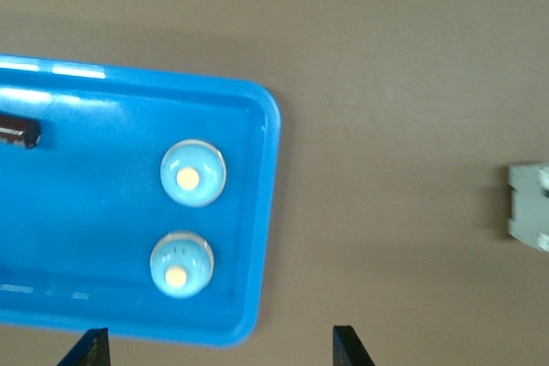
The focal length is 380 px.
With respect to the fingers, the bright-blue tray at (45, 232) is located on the left.
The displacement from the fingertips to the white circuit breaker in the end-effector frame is 11.0in to the right, 0.4in up and 7.4in forward.
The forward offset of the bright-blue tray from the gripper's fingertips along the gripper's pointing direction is 9.4in.
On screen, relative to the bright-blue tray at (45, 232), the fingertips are lower.
